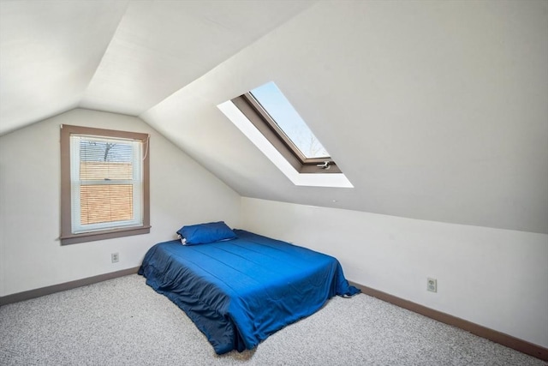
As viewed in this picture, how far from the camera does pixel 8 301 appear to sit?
265 centimetres

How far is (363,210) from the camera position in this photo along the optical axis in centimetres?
287

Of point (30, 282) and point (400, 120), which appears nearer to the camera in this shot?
point (400, 120)

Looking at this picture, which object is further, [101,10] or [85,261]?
[85,261]

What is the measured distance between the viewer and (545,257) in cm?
188

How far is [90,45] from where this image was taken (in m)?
1.40

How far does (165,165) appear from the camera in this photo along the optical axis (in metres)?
3.70

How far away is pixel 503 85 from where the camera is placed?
1.24 metres

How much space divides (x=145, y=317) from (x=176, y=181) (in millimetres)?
1852

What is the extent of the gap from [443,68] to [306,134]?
4.91ft

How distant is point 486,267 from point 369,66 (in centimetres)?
185

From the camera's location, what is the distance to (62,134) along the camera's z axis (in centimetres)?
293

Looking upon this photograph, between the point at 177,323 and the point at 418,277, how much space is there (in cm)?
217

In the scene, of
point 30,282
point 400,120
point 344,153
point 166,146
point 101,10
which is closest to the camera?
point 101,10

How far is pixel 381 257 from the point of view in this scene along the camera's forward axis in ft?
9.07

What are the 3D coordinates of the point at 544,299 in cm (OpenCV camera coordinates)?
(186, 80, 189)

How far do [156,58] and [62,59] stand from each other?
51cm

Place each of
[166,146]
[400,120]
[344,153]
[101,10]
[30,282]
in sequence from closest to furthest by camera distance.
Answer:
[101,10] < [400,120] < [344,153] < [30,282] < [166,146]

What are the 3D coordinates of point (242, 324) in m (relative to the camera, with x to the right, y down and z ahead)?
(-0.23, 1.02, 1.97)

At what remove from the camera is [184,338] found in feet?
6.99

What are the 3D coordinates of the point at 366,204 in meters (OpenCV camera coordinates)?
(0.92, 0.21, 2.73)

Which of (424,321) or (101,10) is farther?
(424,321)

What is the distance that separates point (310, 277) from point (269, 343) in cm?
71
